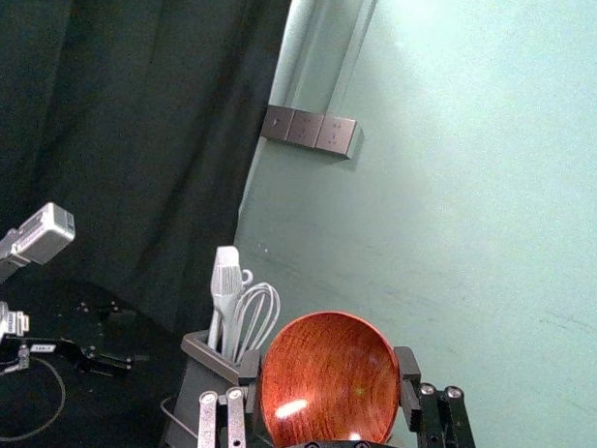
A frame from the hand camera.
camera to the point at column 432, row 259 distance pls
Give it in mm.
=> 826 mm
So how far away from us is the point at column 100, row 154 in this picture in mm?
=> 818 mm
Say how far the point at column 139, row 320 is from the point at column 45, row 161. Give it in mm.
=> 368 mm
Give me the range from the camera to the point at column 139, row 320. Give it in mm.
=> 784 mm
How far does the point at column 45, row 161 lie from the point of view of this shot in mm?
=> 748 mm
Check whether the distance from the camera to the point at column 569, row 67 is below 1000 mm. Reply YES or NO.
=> YES
